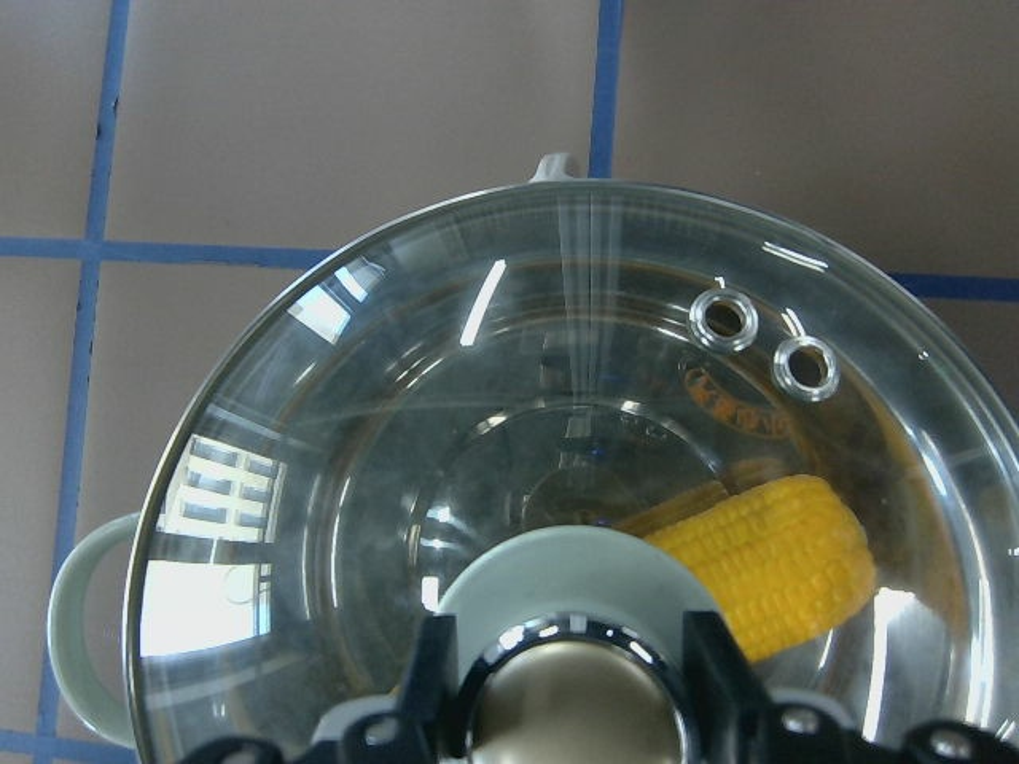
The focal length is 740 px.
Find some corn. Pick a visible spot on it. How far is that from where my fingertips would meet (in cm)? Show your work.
Where the fingertips would meet: pixel (569, 653), depth ~ 16.0 cm
Corn: pixel (780, 553), depth ~ 22.0 cm
Forward = object depth - fingertip depth = 22.0 - 16.0 = 6.0 cm
Right of the fingertips ~ 6.8 cm
Down from the fingertips ~ -0.7 cm
Distance = sqrt(forward**2 + right**2 + down**2) = sqrt(6.0**2 + 6.8**2 + (-0.7)**2) = 9.1 cm
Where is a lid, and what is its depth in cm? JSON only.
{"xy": [521, 358], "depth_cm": 27.3}
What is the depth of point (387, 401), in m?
0.265
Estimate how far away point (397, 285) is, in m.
0.227
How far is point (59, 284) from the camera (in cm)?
35.7
